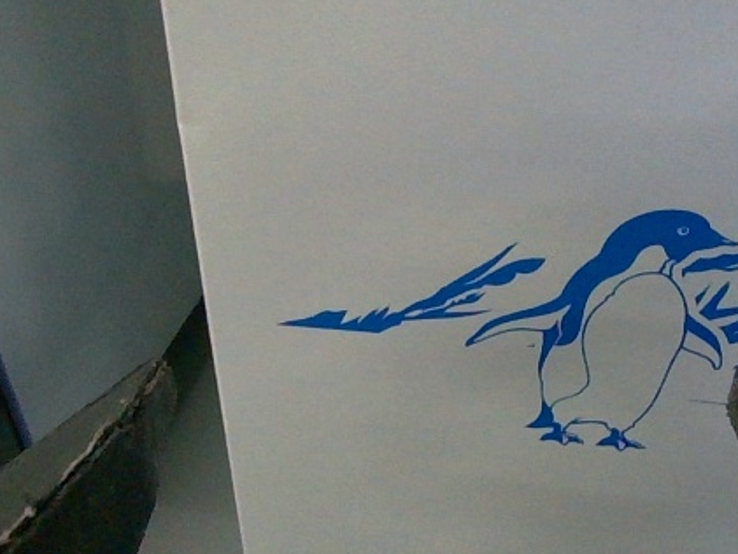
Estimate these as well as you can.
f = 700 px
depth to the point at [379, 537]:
390 millimetres
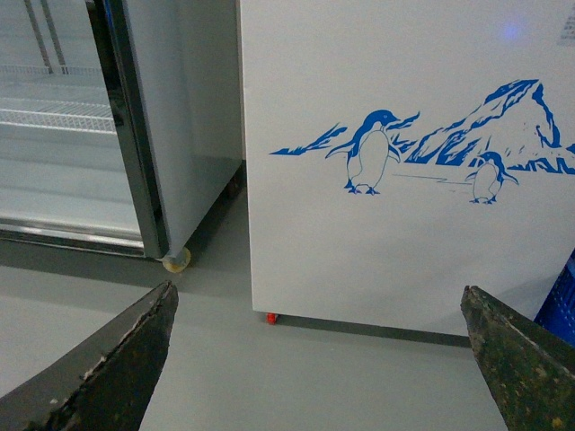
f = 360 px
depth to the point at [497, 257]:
542 millimetres
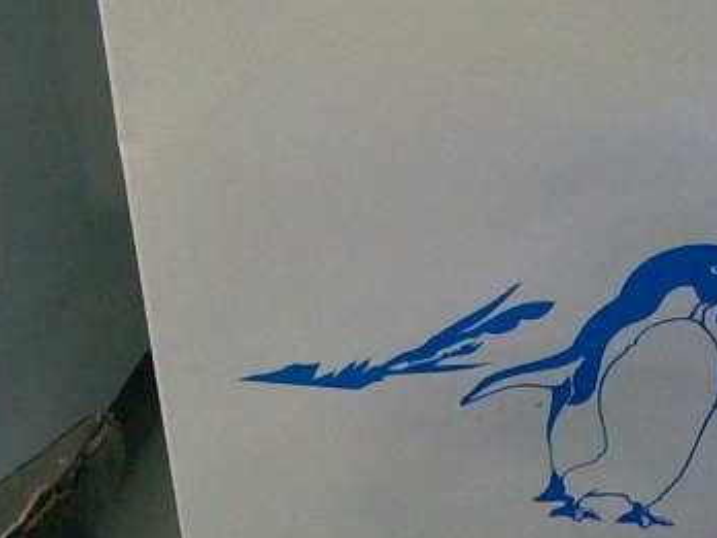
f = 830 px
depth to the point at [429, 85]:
237 millimetres
